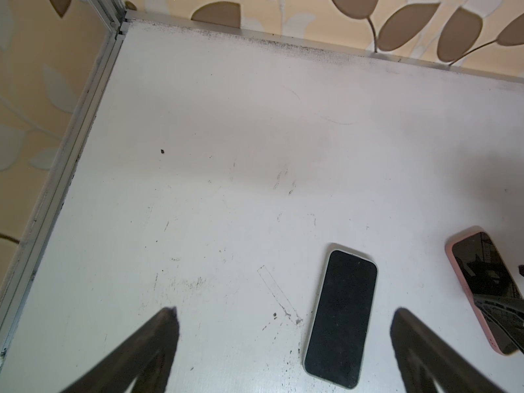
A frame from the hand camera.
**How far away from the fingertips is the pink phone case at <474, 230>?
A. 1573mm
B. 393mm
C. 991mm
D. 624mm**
B

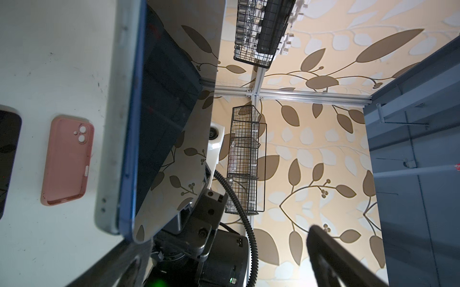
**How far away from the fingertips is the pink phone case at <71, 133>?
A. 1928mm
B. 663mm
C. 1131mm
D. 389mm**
D

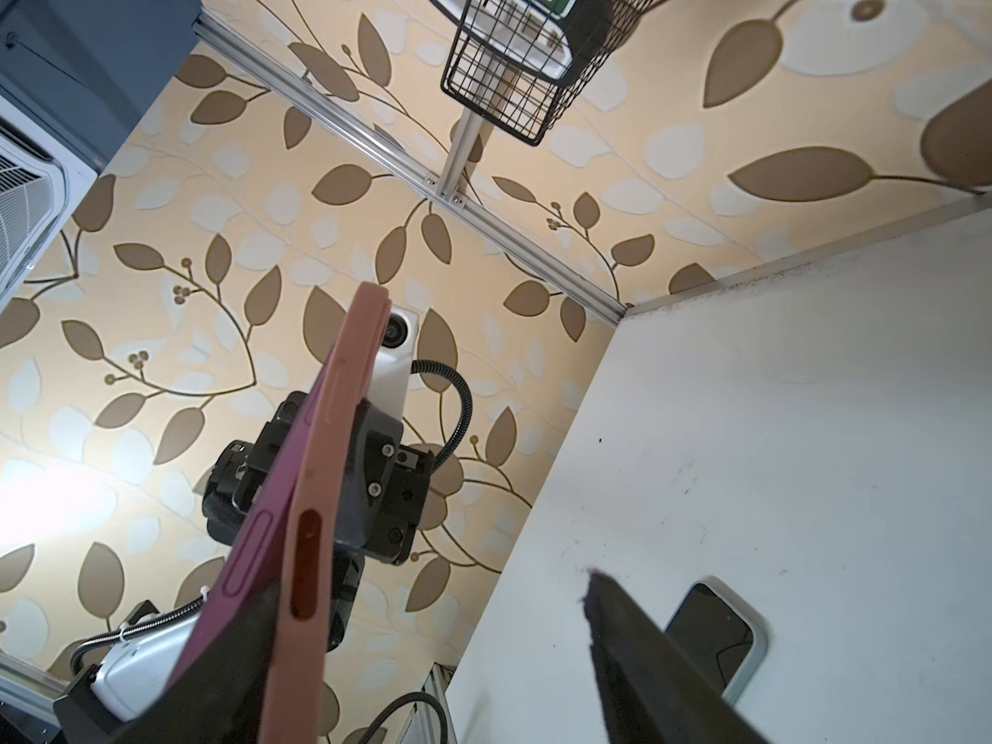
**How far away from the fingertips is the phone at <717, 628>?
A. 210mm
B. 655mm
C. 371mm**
C

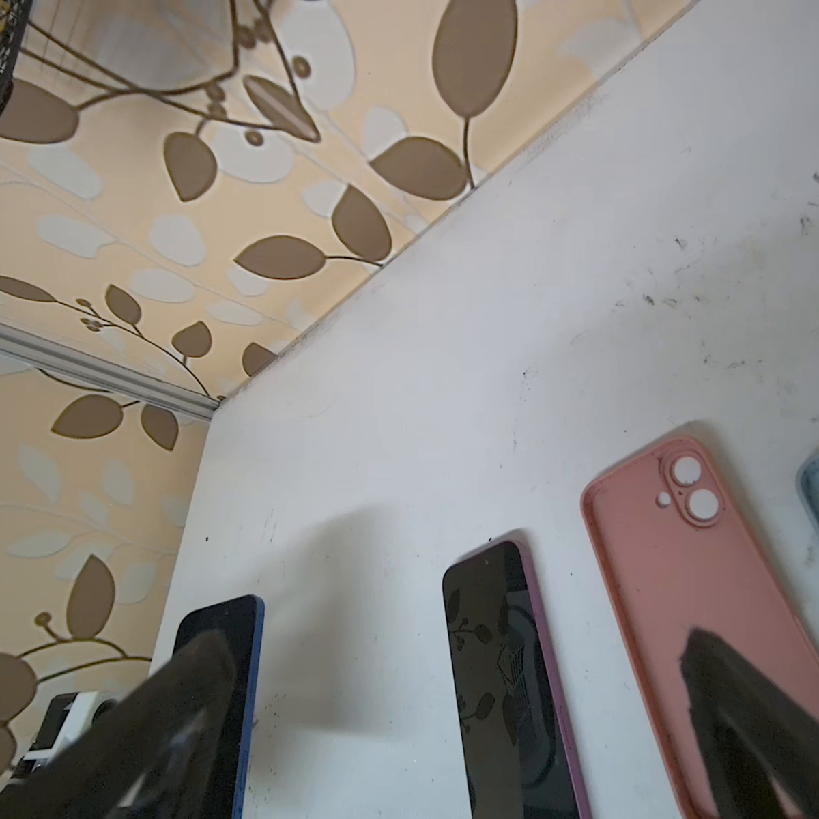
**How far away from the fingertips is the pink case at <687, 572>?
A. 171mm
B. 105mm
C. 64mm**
A

